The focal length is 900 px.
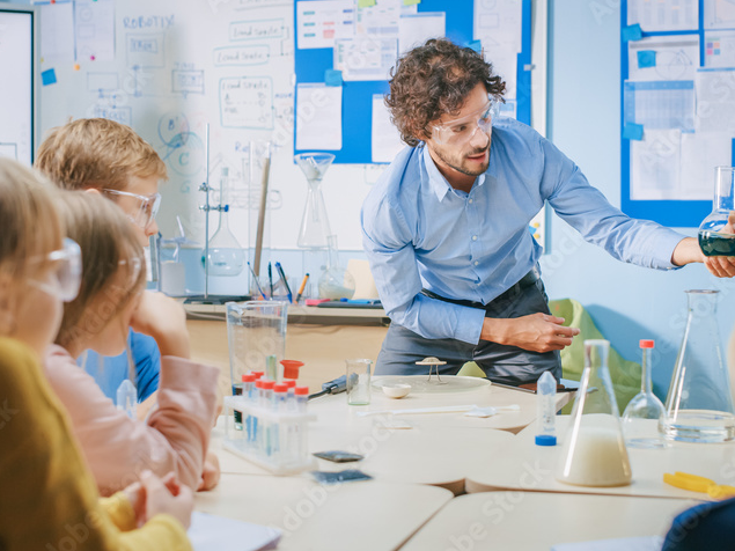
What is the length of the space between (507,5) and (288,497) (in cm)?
297

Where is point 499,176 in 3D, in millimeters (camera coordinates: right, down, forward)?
(378, -283, 2577)

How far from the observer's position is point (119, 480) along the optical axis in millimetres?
1207

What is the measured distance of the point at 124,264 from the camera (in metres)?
1.25

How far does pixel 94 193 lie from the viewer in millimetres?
1334

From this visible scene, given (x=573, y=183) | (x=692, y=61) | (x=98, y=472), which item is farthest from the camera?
(x=692, y=61)

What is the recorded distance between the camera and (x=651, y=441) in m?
1.61

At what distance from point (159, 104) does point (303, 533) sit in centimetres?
338

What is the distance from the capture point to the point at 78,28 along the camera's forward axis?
4326 mm

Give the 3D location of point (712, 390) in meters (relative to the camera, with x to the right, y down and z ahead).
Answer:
(0.61, 0.20, 1.58)

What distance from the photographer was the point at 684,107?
364 cm

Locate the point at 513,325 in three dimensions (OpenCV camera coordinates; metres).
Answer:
(0.40, 0.14, 2.45)

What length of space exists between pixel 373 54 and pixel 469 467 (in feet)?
9.13

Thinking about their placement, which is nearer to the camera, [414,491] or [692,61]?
[414,491]

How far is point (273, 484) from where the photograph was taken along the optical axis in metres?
1.39

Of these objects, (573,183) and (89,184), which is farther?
(573,183)

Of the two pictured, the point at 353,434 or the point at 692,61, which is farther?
the point at 692,61

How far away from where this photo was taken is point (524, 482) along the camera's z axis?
4.55 ft

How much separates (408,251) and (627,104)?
1.63 m

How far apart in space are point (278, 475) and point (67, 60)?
345 centimetres

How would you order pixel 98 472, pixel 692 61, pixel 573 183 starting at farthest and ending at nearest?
pixel 692 61
pixel 573 183
pixel 98 472

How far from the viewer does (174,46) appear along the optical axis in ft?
13.7

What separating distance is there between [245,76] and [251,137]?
0.27 meters
